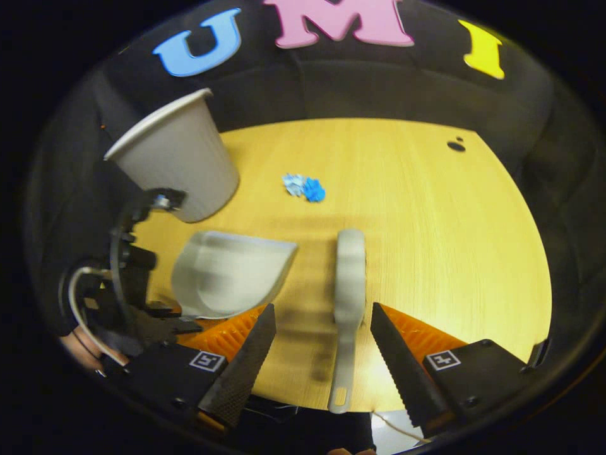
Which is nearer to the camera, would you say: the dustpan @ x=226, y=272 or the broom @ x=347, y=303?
The broom is closer.
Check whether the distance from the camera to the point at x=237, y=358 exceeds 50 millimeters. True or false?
true
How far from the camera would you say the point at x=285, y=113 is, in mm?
Estimated at 546 millimeters.
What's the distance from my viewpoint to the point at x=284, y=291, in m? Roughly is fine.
Somewhere near 0.29 meters.
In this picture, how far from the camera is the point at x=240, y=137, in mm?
It's 593 millimeters away.
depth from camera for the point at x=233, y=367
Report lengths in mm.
It's about 66 millimeters away.
